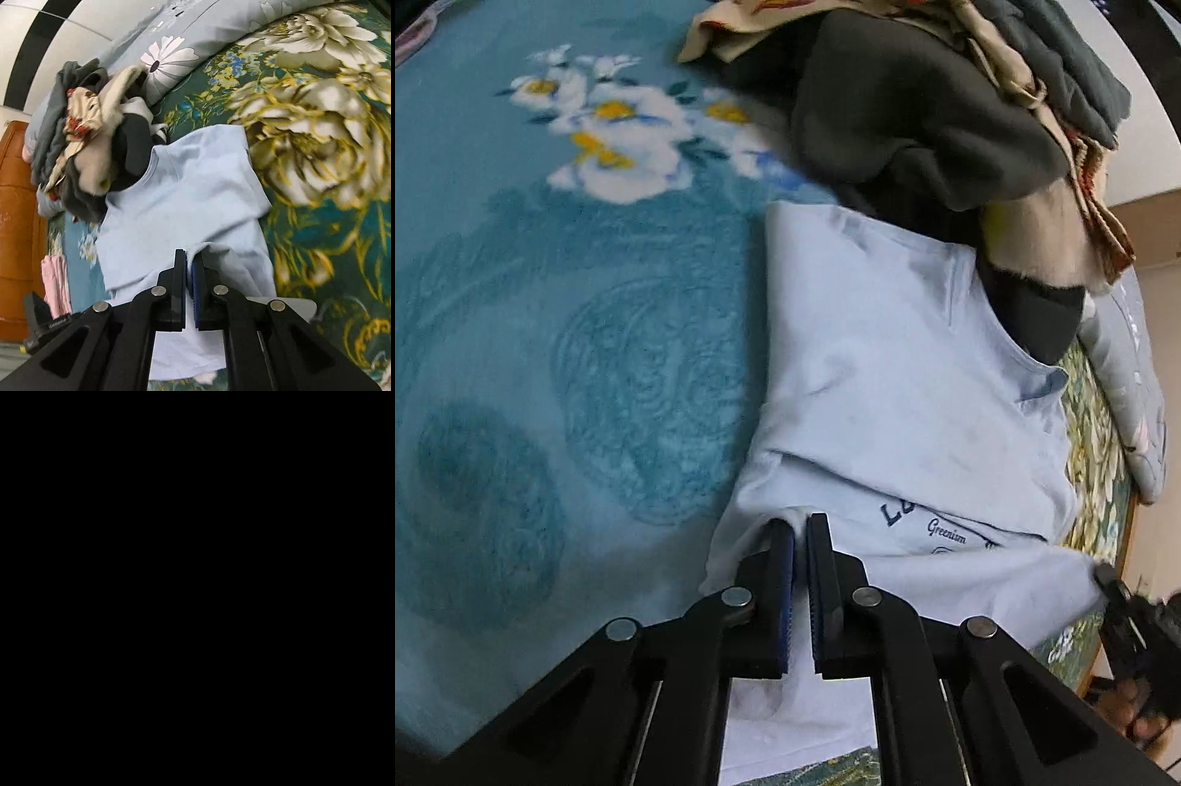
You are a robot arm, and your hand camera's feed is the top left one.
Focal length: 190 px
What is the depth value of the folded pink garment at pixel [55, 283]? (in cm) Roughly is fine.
52cm
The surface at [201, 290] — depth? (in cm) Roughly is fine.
8cm
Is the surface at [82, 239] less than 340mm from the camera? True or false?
False
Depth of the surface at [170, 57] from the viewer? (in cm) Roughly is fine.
30cm
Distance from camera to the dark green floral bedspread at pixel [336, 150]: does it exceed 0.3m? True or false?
False
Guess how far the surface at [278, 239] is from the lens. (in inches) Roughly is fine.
7in
